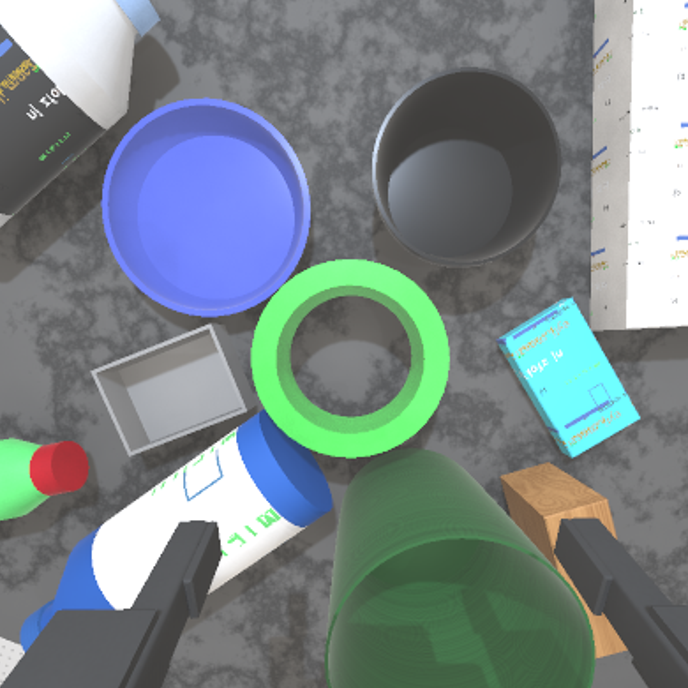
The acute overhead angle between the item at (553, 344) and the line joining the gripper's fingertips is 58°.
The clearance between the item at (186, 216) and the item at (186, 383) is 0.4 centimetres.
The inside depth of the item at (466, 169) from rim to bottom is 3.5 centimetres.
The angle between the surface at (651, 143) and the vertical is 90°.
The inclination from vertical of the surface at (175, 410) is 90°.
